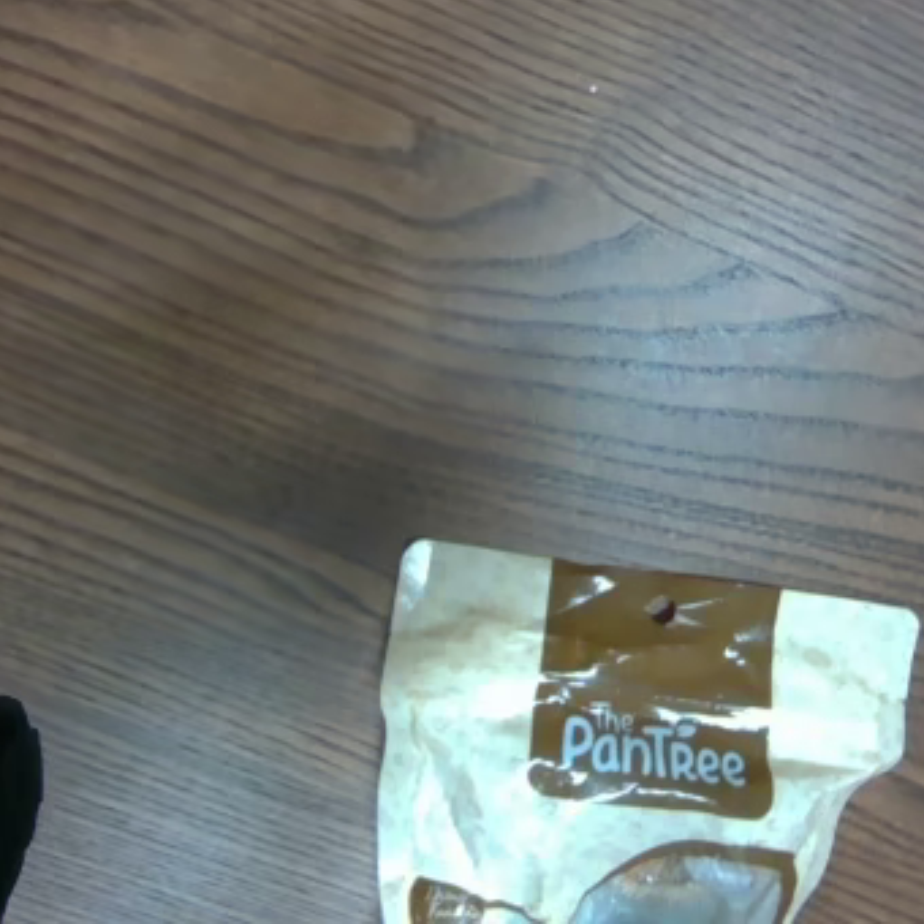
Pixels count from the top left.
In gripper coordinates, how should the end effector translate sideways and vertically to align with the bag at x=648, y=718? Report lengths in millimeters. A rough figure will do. 49 millimetres to the right, 124 millimetres down
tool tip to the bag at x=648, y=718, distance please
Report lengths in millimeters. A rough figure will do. 188 millimetres
